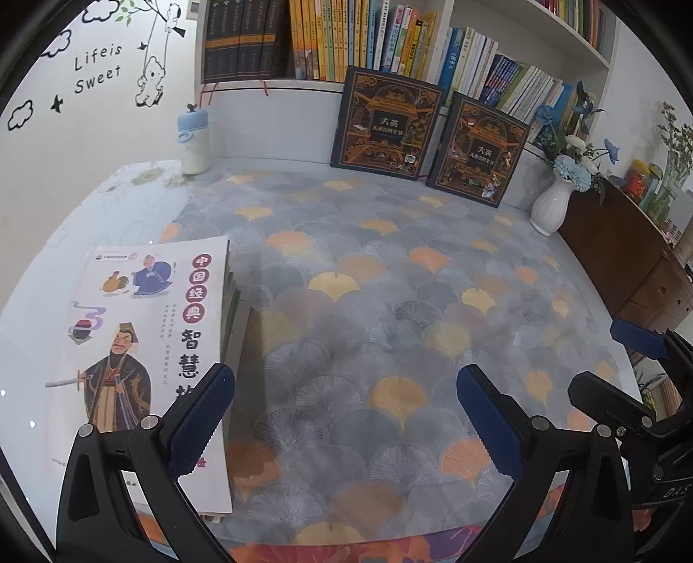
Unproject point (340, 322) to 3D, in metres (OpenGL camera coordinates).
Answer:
(-0.003, -0.034, -0.265)

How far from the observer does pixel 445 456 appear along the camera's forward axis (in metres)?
0.185

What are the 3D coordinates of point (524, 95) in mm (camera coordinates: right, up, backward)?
(443, 474, -402)

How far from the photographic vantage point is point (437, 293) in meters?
0.316

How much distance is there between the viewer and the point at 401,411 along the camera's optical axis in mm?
211

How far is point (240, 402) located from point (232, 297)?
3.87 inches

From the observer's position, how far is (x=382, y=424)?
20.2 cm

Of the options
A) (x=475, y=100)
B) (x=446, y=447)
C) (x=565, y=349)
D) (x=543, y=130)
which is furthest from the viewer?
(x=543, y=130)

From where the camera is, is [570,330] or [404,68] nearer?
[570,330]

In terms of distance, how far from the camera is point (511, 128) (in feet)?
1.365

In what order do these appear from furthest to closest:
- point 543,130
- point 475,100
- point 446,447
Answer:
point 543,130 → point 475,100 → point 446,447

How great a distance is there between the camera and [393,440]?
193mm

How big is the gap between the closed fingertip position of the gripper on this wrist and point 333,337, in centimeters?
12.3

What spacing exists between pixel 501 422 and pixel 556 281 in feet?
1.587

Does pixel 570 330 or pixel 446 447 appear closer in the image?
pixel 446 447

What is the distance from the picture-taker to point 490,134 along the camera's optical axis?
0.437 m

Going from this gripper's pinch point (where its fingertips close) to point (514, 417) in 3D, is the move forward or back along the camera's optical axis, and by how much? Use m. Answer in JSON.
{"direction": "back", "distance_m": 0.066}

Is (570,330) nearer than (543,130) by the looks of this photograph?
Yes

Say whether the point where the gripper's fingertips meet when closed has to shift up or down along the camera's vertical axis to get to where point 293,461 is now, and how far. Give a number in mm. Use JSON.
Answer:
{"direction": "down", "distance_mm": 98}

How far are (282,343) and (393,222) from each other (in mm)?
267

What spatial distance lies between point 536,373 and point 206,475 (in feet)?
1.129

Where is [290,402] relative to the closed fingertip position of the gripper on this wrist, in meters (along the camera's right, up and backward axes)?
(-0.044, -0.059, -0.072)

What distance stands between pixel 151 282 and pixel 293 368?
0.146 meters

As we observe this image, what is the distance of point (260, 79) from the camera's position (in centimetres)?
40.1

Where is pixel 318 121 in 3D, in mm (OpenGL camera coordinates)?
(-54, 350, -474)

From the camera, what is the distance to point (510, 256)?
40.9 cm

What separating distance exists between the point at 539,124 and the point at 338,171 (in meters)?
0.554
